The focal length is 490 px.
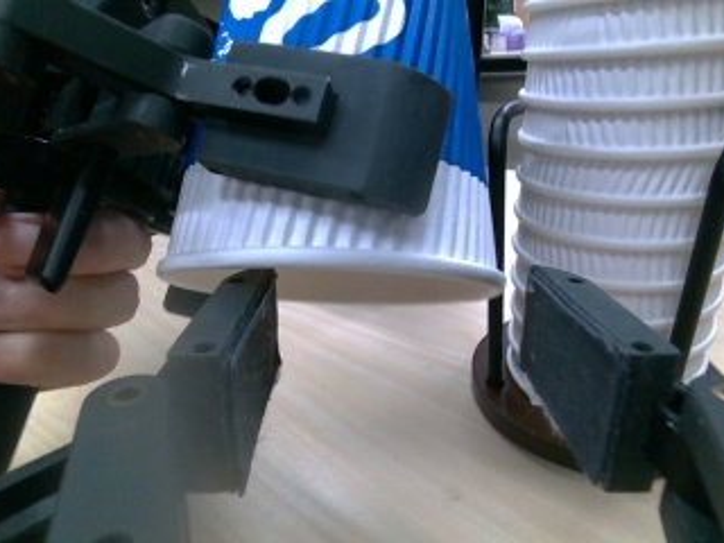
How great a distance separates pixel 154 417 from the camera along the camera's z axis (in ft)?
0.200

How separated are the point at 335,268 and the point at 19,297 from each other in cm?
8.8

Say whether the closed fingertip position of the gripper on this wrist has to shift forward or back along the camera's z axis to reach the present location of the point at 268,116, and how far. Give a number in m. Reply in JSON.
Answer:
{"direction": "back", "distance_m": 0.035}

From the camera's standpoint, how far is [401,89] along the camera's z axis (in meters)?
0.077

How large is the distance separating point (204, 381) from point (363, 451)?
0.155 metres

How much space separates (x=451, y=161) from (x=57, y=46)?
2.75 inches

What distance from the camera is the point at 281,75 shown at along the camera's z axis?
0.077 metres

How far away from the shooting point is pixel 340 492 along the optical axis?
7.47 inches

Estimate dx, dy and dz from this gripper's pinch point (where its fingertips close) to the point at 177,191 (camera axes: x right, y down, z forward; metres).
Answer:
(-0.062, -0.030, 0.032)

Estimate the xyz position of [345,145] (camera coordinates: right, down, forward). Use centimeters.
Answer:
(-0.3, -2.0, 7.7)

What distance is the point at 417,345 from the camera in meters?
0.278

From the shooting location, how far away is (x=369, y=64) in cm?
7.8

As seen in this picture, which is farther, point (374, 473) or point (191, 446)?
point (374, 473)

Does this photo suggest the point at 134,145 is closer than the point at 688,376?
Yes

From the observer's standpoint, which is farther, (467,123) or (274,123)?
(467,123)

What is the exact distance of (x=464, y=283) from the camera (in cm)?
10.4

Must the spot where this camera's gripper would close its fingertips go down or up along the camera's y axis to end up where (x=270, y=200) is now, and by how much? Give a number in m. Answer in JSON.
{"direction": "up", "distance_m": 0.020}

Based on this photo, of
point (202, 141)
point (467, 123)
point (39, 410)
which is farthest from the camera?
point (39, 410)

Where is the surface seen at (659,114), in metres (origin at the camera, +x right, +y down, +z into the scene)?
(0.087, -0.046, 0.144)

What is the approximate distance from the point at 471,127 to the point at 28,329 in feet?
0.403

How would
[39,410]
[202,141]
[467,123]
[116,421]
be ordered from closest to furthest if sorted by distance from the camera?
[116,421] < [202,141] < [467,123] < [39,410]

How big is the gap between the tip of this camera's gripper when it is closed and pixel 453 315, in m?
0.197

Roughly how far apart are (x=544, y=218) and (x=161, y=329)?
0.811 ft

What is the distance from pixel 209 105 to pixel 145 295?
0.322 meters

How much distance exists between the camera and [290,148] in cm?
7.9

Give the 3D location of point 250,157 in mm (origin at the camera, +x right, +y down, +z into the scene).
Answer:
(-18, -19, 81)

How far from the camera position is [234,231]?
98 mm
